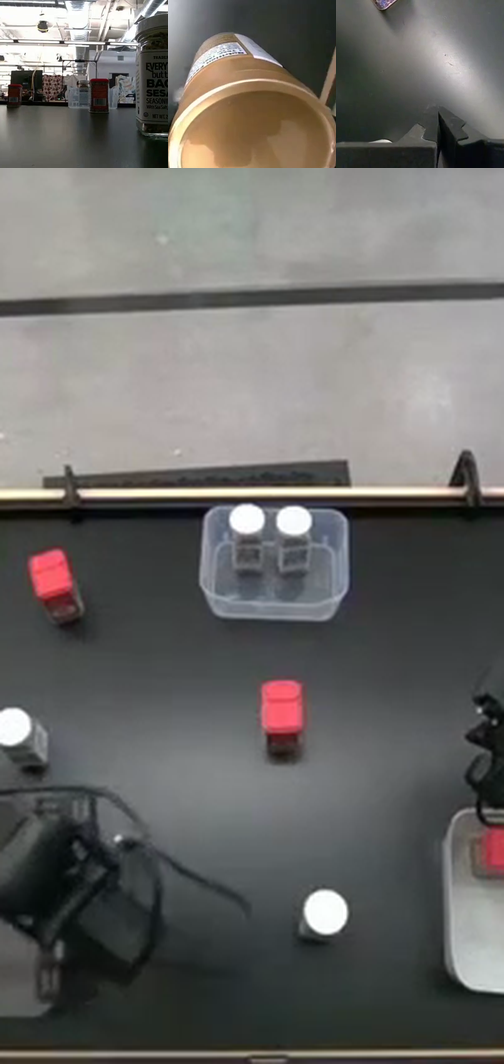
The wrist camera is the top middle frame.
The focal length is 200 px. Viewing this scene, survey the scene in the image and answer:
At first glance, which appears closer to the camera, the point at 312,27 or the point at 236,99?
the point at 236,99

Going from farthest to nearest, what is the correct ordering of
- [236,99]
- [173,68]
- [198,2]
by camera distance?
[173,68] → [198,2] → [236,99]

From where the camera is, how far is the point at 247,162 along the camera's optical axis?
0.260 feet

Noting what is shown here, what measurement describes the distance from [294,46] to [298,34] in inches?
0.68

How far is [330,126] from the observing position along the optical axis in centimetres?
7.7

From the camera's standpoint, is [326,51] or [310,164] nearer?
[310,164]

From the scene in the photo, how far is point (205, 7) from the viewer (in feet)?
0.810

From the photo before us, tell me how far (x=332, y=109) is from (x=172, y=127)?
30.9 centimetres

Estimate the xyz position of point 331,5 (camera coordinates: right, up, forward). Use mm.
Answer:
(101, 101, 271)

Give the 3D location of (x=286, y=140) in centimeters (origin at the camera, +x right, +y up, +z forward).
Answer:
(1.3, -2.2, 8.0)

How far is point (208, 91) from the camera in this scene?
0.068 metres

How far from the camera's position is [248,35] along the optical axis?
0.888ft

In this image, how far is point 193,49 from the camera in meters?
0.267

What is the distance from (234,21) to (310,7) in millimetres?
99

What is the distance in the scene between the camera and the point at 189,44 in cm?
26.3

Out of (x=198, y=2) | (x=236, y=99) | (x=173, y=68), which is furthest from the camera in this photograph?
(x=173, y=68)

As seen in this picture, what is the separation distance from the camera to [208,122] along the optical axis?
0.070m

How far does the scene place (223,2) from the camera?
0.248m

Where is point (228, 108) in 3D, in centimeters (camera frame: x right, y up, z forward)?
(-0.9, -0.9, 7.1)

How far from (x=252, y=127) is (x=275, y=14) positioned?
21.9 centimetres

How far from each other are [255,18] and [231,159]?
0.718ft

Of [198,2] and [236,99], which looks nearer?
[236,99]
